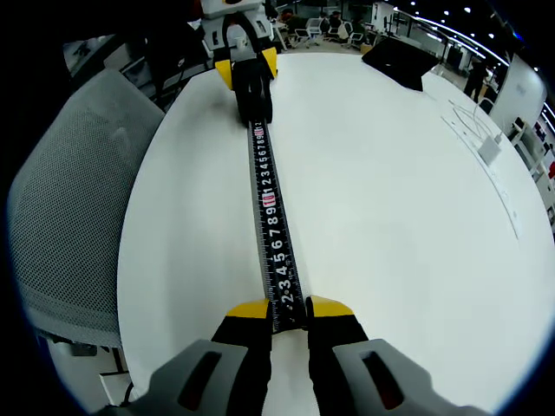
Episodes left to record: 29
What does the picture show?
A gripper with yellow-tipped fingers holds the end of a black measuring tape stretched across a white table.

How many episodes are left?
There are 29 episodes left to record.

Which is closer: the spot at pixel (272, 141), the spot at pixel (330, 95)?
The spot at pixel (272, 141).

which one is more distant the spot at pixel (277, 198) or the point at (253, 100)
The point at (253, 100).

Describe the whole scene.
A black tape with white numbers runs along a white table between two grippers with yellow parts. A grey mesh chair stands to the left, and a dark object and a white power strip or similar item with a cable lie on the table. Behind it is a large room with more chairs and bright ceiling lights.

